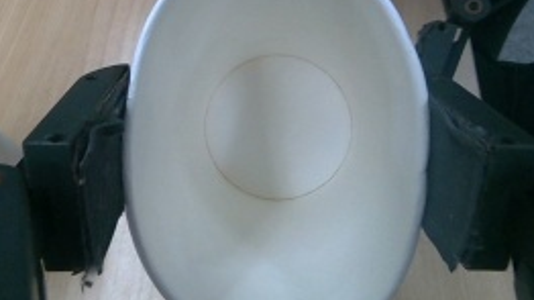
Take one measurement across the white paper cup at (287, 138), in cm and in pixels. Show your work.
True size ≈ 6.2 cm
Opposite edges: (127, 138), (426, 138)
Size in pixels = 426 - 127 = 299 px
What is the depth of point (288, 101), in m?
0.13
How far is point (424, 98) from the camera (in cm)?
9.0
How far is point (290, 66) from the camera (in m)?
0.13
